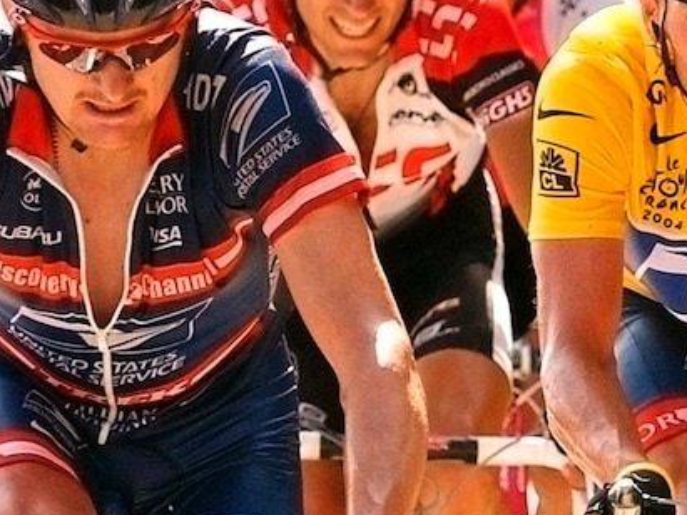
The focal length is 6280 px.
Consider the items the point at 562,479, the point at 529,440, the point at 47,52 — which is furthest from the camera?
the point at 562,479

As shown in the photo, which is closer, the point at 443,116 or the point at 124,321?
the point at 124,321

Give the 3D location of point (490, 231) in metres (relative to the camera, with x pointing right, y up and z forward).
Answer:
(0.33, 0.06, 14.18)

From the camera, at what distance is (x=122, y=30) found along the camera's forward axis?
9.45 m

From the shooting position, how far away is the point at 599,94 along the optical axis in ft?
35.0

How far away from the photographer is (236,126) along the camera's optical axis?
9.90m

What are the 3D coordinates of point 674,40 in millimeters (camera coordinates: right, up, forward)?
(551, 361, 10455)

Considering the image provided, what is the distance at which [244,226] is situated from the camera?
1029 cm

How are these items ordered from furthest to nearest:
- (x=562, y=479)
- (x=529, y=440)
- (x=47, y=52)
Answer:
(x=562, y=479)
(x=529, y=440)
(x=47, y=52)

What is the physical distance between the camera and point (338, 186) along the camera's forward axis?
9696 millimetres

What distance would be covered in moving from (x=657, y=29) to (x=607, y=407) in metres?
0.80

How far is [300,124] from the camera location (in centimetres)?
980

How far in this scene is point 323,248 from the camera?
963 centimetres

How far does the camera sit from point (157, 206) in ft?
33.1

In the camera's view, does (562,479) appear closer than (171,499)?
No

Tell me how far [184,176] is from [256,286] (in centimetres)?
56

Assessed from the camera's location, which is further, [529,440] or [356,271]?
[529,440]

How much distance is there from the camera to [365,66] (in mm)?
13328

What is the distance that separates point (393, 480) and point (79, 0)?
879 mm

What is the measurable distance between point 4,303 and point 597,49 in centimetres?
118

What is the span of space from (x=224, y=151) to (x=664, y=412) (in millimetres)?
1225

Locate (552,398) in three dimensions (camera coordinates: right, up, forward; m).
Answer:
(0.34, -0.23, 10.25)

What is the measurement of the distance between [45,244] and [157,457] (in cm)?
49
